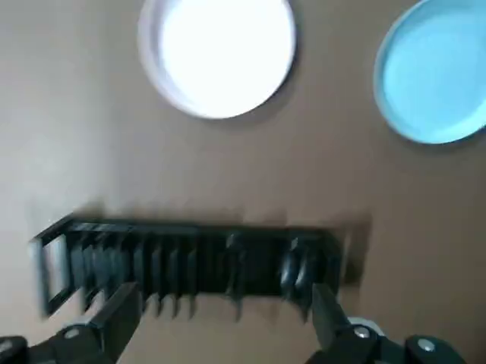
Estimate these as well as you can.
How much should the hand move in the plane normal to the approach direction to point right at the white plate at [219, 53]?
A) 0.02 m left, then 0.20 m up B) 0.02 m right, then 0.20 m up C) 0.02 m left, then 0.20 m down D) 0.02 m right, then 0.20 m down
A
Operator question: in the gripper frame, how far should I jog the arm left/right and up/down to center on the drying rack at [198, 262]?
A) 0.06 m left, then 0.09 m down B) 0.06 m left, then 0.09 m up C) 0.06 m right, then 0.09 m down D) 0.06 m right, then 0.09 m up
A
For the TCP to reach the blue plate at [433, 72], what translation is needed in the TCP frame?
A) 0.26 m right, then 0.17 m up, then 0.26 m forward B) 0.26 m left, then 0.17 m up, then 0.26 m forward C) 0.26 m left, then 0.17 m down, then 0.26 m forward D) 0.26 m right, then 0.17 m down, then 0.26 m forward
A
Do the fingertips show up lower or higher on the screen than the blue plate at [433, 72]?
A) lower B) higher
A
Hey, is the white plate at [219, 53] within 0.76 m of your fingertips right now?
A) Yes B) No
A
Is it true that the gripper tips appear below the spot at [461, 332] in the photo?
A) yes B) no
B
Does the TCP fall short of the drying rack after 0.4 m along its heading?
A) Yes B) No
B
